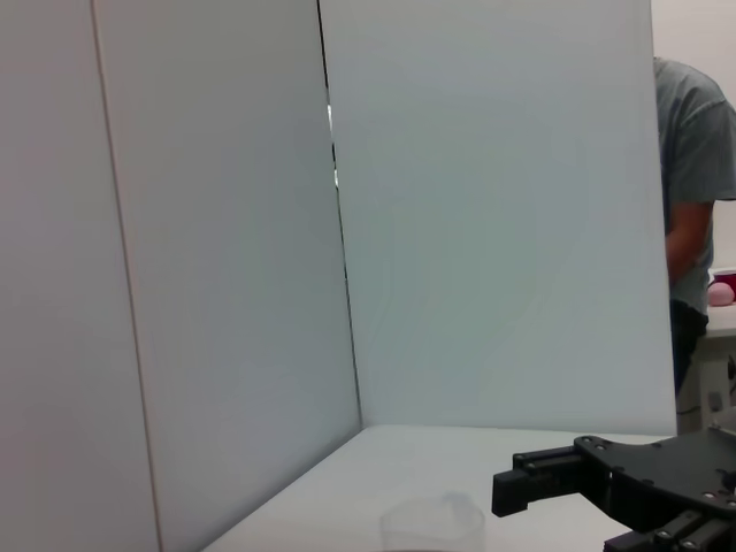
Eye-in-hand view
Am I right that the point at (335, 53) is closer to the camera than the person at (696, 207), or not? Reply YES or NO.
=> YES
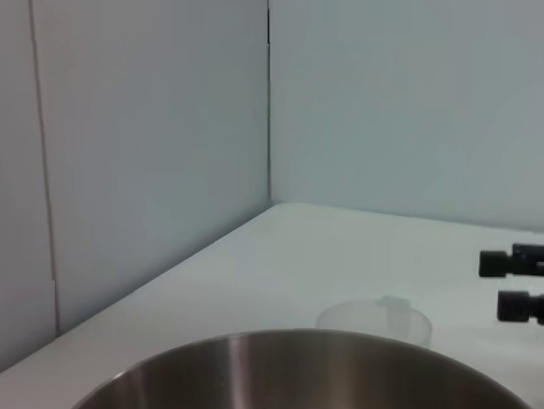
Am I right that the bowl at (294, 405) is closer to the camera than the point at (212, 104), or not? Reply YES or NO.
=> YES
